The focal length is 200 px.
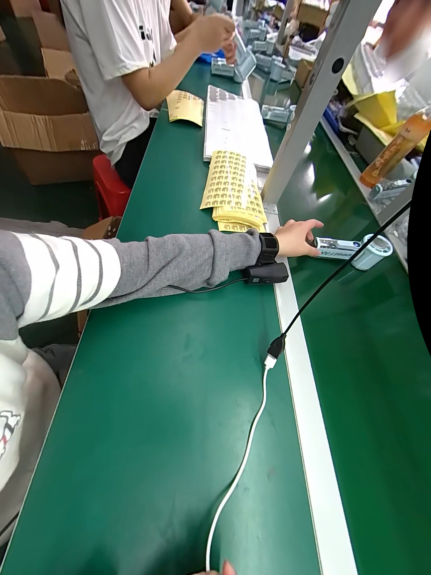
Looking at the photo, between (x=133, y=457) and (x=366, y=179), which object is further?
(x=366, y=179)

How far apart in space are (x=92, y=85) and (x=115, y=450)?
0.920 meters

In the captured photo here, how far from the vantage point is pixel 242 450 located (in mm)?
246

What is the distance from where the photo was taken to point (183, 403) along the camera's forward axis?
288 millimetres

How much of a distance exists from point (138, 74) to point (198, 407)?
32.06 inches

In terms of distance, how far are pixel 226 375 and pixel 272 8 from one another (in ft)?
9.631

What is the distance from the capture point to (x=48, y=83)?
1.290m

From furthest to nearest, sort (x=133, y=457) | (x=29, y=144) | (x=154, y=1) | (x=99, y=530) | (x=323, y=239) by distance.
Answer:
(x=29, y=144), (x=154, y=1), (x=323, y=239), (x=133, y=457), (x=99, y=530)

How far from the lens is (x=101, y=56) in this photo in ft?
1.733

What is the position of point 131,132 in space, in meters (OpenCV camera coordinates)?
(-0.285, -0.524, 0.684)

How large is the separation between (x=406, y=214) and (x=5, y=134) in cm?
186.8

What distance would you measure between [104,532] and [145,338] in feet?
0.661

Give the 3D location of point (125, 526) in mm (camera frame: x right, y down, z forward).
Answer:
(-95, 254, 215)

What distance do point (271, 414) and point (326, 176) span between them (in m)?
0.983

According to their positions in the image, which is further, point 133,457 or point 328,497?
point 328,497

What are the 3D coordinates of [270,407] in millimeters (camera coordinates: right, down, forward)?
(75, 163, 277)

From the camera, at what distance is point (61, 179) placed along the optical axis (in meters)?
1.371

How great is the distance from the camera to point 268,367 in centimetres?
28.9

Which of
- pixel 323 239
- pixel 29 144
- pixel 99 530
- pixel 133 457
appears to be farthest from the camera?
pixel 29 144

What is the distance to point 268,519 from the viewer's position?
0.225 m

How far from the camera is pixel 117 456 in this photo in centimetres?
25.3

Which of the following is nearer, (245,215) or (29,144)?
(245,215)

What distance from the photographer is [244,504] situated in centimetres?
22.2
